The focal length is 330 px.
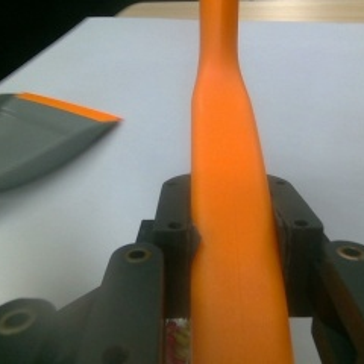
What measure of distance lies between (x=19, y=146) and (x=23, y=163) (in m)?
0.077

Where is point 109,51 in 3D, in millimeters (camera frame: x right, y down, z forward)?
(-92, -169, 428)

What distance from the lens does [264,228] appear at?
0.079 metres

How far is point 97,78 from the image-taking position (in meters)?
0.386

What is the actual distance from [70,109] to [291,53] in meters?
0.226

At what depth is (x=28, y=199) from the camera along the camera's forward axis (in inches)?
10.81

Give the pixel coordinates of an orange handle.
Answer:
(229,152)

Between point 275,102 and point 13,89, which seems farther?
point 13,89

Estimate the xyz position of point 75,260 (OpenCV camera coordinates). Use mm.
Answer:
(-70, 51, 218)

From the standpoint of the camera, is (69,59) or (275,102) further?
(69,59)

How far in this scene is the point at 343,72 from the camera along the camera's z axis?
26.7 cm

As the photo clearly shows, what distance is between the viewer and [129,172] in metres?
0.260

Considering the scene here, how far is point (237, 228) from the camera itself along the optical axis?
0.259 ft

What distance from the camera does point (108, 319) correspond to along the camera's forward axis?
0.052m

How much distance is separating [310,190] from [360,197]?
28 mm

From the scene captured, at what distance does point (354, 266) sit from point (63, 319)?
57mm

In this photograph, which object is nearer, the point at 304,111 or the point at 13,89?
the point at 304,111

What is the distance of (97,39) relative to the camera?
18.42 inches
